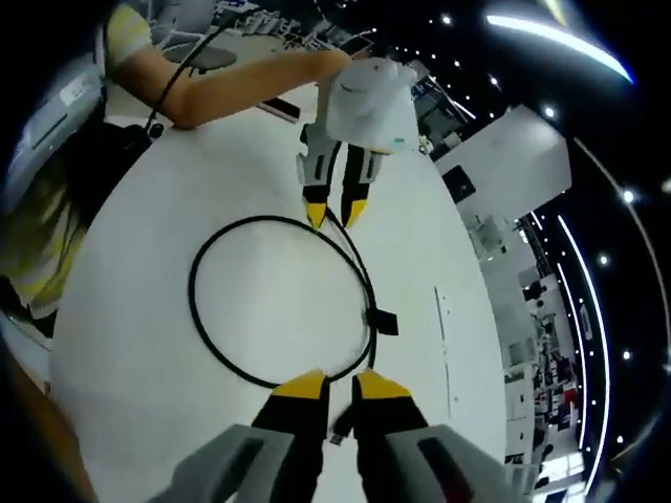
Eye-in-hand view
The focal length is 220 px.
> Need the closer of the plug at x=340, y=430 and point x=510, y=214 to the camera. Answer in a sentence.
It looks like the plug at x=340, y=430 is nearer.
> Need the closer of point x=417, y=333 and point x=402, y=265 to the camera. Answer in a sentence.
It looks like point x=417, y=333 is nearer.
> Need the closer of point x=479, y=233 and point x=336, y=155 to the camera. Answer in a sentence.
It looks like point x=336, y=155 is nearer.
